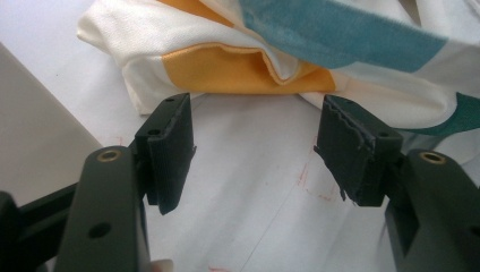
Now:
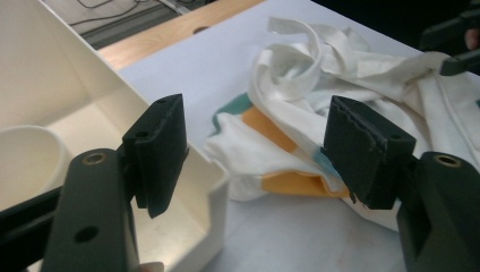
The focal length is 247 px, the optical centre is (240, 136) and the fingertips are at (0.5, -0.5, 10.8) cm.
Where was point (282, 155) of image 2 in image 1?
[193, 20]
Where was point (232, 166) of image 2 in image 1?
[113, 45]
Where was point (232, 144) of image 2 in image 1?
[110, 10]
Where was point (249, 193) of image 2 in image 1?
[157, 95]
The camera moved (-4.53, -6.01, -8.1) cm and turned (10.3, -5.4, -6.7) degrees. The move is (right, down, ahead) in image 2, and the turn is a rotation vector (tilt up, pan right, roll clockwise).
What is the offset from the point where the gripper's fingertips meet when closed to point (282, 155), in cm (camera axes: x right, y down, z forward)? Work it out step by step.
Same point in image 1: (193, 20)
Lens distortion: small
Corrected for the turn = (193, 20) rotated by (-10.3, 5.4, 6.7) degrees = (229, 68)
Shift in y = 68 - 155 = -87 px
Pixels from centre = 68 - 136 = -68 px
Depth = (focal length × move down - pixels from centre × move ahead) / shift = (247 × (-6.01) - (-68) × (-8.1)) / (-87) = (-1484.47 - 550.8) / (-87) = -2035.27 / (-87) = 23.4 cm
Right of the camera = (x - centre x) × depth / focal length = (282 - 240) × 23.4 / 247 = 4.0 cm
Down from the camera = (y - centre y) × depth / focal length = (155 - 136) × 23.4 / 247 = 1.8 cm
Offset = (right, down, depth) - fingertips = (4.0, 1.8, 23.4) - (0.5, -0.5, 10.8) = (3.5, 2.3, 12.6) cm
If I closed now, would that point be between the fingertips? no
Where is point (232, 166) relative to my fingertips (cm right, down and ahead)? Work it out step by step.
Same point in image 1: (113, 45)
Lens distortion: small
Corrected for the turn = (113, 45) rotated by (-10.3, 5.4, 6.7) degrees = (154, 84)
Shift in y = 84 - 166 = -82 px
Pixels from centre = 84 - 136 = -52 px
Depth = (focal length × move down - pixels from centre × move ahead) / shift = (247 × (-6.01) - (-52) × (-8.1)) / (-82) = (-1484.47 - 421.2) / (-82) = -1905.67 / (-82) = 23.2 cm
Right of the camera = (x - centre x) × depth / focal length = (232 - 240) × 23.2 / 247 = -0.8 cm
Down from the camera = (y - centre y) × depth / focal length = (166 - 136) × 23.2 / 247 = 2.8 cm
Offset = (right, down, depth) - fingertips = (-0.8, 2.8, 23.2) - (0.5, -0.5, 10.8) = (-1.3, 3.3, 12.4) cm
If I closed now, would that point be between the fingertips? no
